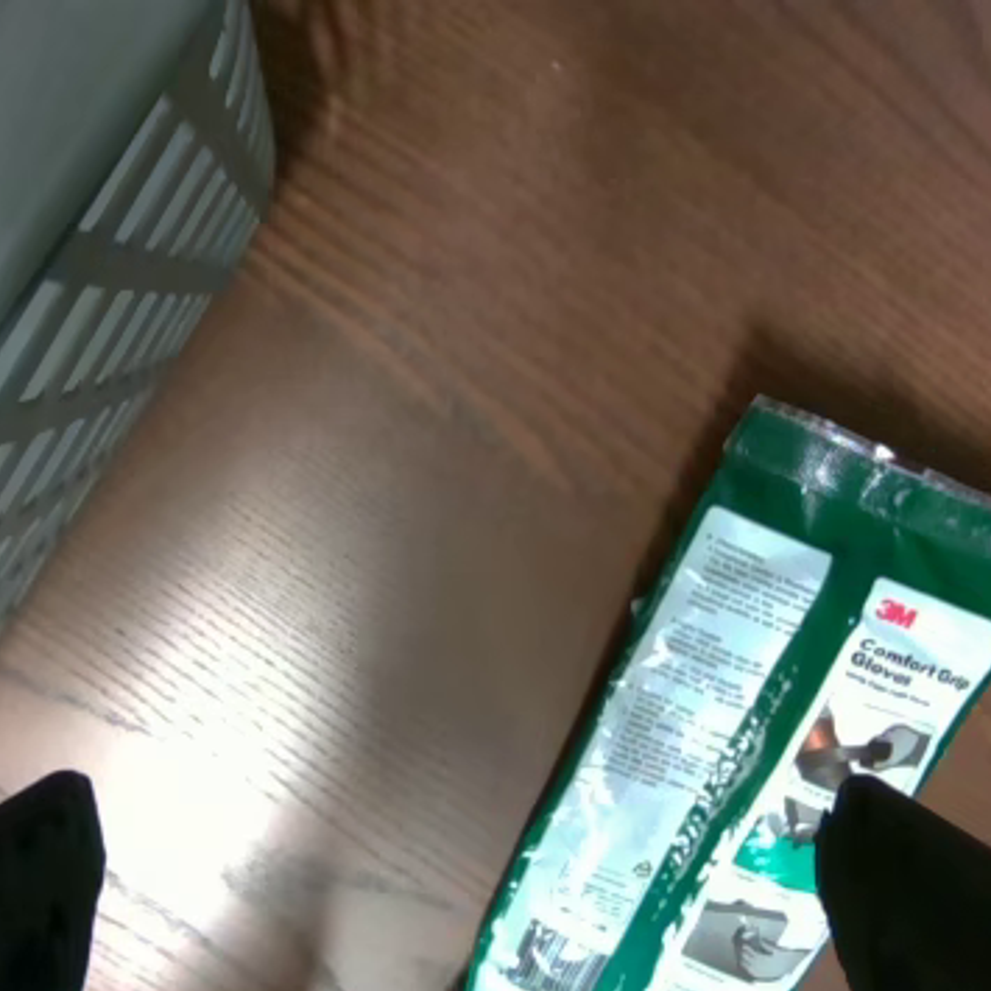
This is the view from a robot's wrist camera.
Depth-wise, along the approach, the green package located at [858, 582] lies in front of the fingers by 8.8 inches.
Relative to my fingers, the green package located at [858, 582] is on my right.
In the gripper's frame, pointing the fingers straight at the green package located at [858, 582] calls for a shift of 6.0 inches to the right and 4.1 inches down.
